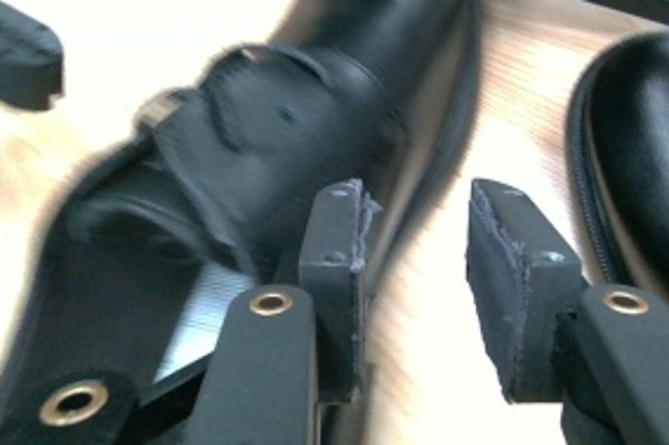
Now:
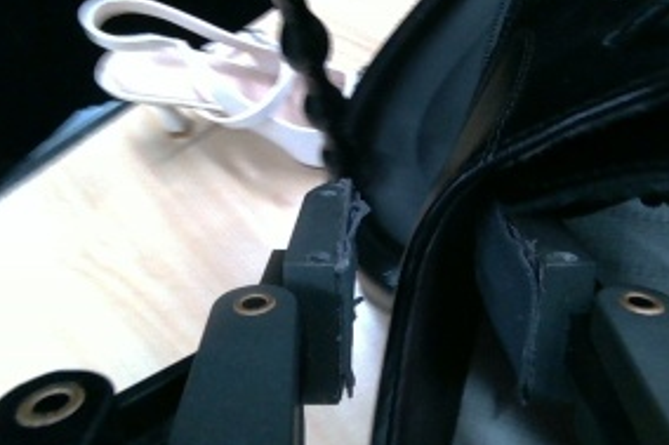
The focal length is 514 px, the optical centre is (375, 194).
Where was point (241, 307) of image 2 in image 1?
on the gripper
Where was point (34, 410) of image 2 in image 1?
on the gripper
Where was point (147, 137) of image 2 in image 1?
out of view
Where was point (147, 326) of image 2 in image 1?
out of view
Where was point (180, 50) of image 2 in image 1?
out of view
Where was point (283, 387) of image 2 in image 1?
on the gripper
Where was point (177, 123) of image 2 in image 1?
out of view
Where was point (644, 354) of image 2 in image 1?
on the gripper
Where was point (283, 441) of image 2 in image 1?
on the gripper
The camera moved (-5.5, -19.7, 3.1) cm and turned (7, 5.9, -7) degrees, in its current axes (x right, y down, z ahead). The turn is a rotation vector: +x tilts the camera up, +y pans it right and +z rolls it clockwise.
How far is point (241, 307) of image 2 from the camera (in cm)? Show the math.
Match in image 1: it moves with the camera, so can't triangulate
Estimated depth ≈ 7.2 cm
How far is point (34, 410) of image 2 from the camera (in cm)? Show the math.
Match in image 1: it moves with the camera, so can't triangulate
Estimated depth ≈ 5.6 cm
